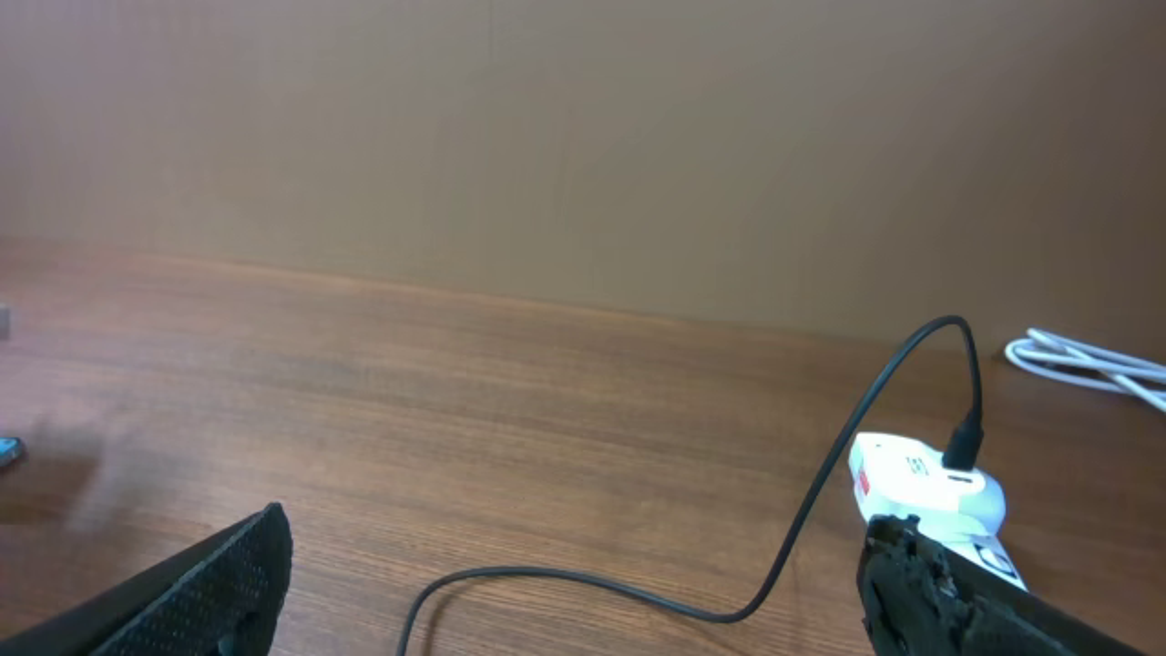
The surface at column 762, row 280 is 5.1 cm above the work surface.
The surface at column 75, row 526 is 0.0 cm above the work surface.
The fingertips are 18.5 cm off the work surface.
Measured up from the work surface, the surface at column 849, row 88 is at 23.2 cm.
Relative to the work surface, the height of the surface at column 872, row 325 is 1.7 cm.
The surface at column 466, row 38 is 25.1 cm above the work surface.
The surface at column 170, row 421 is 0.0 cm above the work surface.
